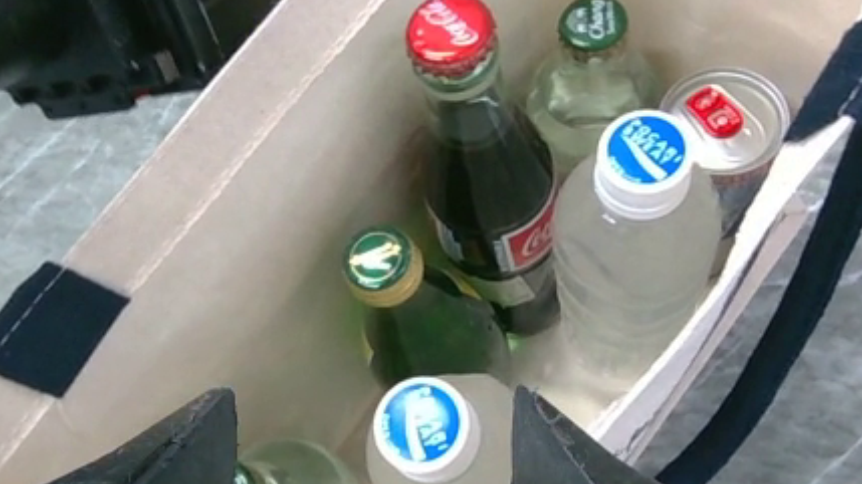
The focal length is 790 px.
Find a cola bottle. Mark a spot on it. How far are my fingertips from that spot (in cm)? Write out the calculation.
Where the fingertips would meet: pixel (368, 410), depth ≈ 14.9 cm
Cola bottle: pixel (487, 167), depth ≈ 29.1 cm
Ahead = object depth - fingertip depth = 29.1 - 14.9 = 14.2 cm
Right of the fingertips ≈ 3.8 cm
Down from the fingertips ≈ -7.2 cm
Total distance = √(ahead² + right² + down²) = √(14.2² + 3.8² + (-7.2)²) = 16.4 cm
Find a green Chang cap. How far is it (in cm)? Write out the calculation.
Position in the image: (593, 21)
Edges: (559, 23), (627, 23)
Apparent span = 627 - 559 = 68 px
Physical span ≈ 2.7 cm
Distance from the camera = focal length · physical span / apparent span = 790 · 2.7 / 68 = 31.4 cm
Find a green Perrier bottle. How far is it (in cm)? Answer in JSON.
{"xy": [424, 328], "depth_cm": 32.5}
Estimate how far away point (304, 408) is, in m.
0.396
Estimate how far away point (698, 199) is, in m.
0.271
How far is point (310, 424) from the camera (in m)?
0.410
